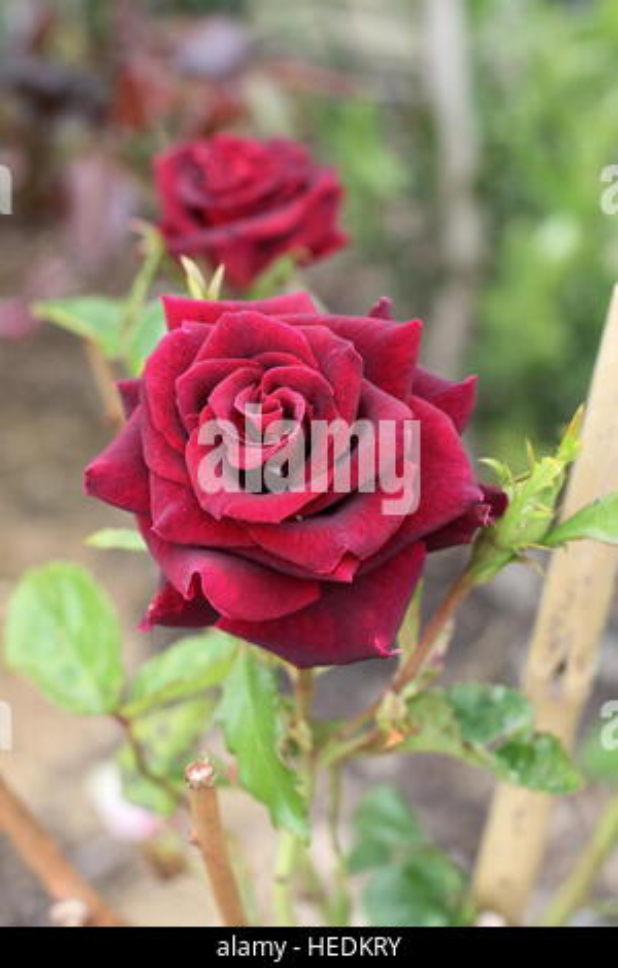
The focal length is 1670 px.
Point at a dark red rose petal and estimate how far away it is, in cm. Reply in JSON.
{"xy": [342, 618], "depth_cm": 37.7}
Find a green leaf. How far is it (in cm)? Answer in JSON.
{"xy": [260, 742], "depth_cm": 42.5}
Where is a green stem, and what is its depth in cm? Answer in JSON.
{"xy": [338, 853], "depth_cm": 50.1}
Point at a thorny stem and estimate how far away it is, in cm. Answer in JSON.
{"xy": [289, 839], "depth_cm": 48.1}
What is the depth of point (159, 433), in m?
0.380
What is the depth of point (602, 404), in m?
0.431
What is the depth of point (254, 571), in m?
0.371
